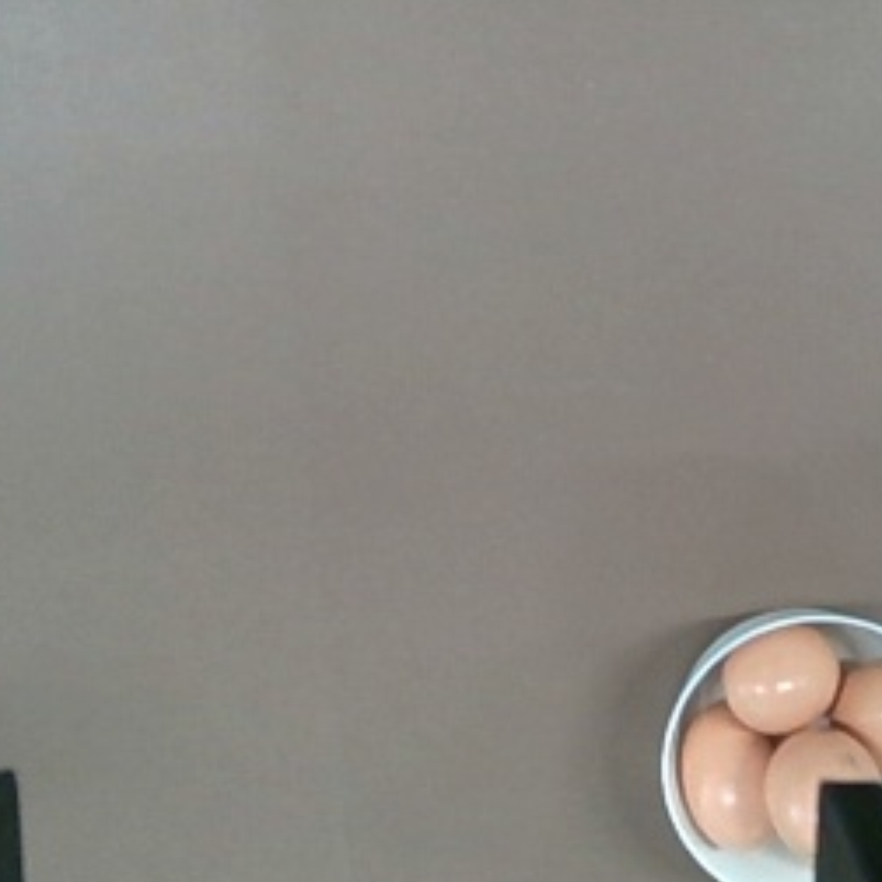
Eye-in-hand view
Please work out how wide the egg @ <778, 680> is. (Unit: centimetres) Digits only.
4.4

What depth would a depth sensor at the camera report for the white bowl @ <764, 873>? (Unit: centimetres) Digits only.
51.7

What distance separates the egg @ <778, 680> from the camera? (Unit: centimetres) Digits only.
50.3

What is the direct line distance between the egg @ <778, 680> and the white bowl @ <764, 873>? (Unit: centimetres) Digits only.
7.9

